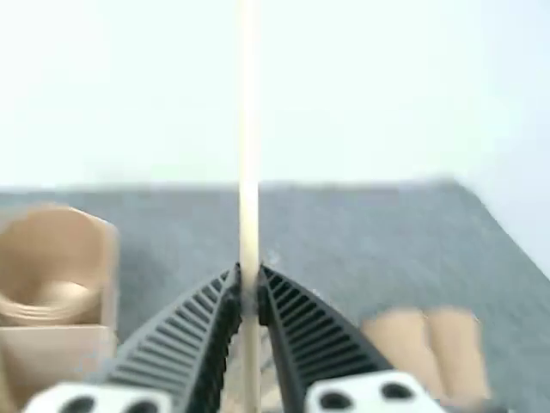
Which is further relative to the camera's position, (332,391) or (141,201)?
(141,201)

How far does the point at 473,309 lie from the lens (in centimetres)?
55.8

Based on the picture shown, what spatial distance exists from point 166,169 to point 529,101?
0.585 meters

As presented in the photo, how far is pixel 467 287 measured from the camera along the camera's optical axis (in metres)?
0.582

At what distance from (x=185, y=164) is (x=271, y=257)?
197 millimetres

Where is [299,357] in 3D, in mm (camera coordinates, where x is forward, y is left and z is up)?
(87, -7, -35)

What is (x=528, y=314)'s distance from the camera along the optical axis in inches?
23.48

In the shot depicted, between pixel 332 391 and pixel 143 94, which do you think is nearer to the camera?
pixel 332 391

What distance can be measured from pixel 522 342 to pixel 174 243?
0.505m

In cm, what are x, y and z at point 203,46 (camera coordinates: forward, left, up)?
(44.4, 7.1, 17.6)

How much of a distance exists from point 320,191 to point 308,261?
0.471 feet

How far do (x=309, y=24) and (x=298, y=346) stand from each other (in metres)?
0.442

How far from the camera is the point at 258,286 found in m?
0.122

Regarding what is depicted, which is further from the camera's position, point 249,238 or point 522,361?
point 522,361

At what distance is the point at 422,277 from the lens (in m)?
0.558

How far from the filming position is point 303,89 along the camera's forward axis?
1.738 ft

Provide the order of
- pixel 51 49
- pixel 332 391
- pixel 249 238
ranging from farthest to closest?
1. pixel 51 49
2. pixel 249 238
3. pixel 332 391

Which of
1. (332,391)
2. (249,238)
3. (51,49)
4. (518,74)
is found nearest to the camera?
(332,391)

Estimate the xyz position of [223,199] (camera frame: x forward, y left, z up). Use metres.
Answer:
(0.541, 0.060, 0.003)

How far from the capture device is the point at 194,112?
1.682ft

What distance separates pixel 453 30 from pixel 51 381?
58.5cm

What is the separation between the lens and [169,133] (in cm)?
53.2

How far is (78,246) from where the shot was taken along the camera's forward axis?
0.391 m
